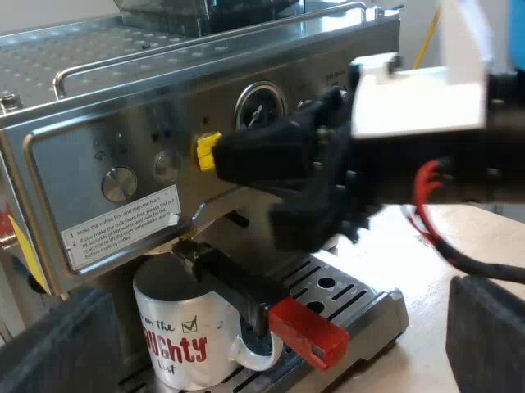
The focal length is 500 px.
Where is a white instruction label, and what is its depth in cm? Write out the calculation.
Location: (123, 229)
Opposite edges: (67, 251), (179, 204)
Span in the image = sqrt((179 - 67)^2 + (251 - 204)^2) = 121 px
Real span: about 6.9 cm
Distance from the camera = focal length * real span / span in the image = 500 * 6.9 / 121 = 28.5 cm
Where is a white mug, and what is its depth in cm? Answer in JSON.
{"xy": [184, 336], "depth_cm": 38.8}
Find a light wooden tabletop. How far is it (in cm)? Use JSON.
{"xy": [410, 254], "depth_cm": 66.3}
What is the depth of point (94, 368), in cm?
10.7
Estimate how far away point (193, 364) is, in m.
0.405
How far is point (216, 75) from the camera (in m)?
0.291
